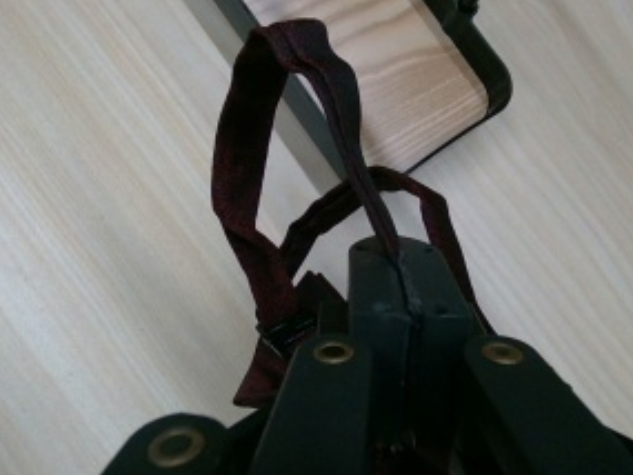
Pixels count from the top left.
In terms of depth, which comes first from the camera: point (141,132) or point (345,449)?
Point (345,449), I think.
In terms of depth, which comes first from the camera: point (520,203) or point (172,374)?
Point (172,374), I think.
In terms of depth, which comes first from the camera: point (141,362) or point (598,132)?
Point (141,362), I think.
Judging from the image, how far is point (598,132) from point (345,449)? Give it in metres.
0.293 metres or so.
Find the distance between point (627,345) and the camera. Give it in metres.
Its depth is about 0.256 metres.
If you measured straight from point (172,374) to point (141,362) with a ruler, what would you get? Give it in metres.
Somewhere around 0.014 metres.
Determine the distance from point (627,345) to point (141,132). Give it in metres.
I get 0.281 metres.
